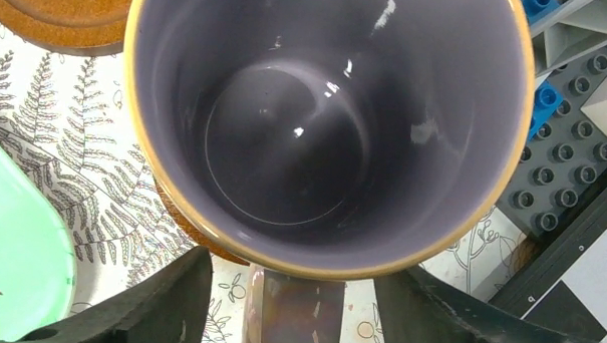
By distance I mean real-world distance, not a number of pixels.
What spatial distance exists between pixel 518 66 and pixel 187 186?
0.248ft

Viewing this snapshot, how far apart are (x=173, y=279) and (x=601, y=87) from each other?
230mm

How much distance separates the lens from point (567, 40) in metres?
0.15

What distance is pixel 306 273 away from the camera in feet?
0.27

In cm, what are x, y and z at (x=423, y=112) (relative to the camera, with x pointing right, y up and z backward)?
(3.6, 1.7, -13.1)

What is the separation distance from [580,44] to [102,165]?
19.8 centimetres

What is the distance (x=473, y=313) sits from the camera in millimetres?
86

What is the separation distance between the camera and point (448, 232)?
8.9cm

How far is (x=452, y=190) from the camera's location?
10.4 centimetres

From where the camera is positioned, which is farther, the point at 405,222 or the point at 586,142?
the point at 586,142

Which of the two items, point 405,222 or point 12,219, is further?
point 12,219

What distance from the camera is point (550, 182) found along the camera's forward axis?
21.6cm

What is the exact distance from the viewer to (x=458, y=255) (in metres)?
0.22

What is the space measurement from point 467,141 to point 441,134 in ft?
0.04

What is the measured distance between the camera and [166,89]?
0.11 meters

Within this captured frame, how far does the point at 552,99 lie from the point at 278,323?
172mm

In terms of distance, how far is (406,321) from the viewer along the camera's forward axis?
0.10 metres

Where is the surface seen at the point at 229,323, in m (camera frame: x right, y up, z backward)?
(-0.035, -0.072, -0.200)

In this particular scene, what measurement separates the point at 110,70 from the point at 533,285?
22.3 cm

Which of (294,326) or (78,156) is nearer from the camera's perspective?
(294,326)

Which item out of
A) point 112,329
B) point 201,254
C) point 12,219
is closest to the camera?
point 112,329

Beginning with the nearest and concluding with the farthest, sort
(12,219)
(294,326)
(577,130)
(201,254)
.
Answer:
(294,326), (201,254), (12,219), (577,130)

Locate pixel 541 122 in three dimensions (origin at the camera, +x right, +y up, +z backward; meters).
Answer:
(0.109, 0.022, -0.202)
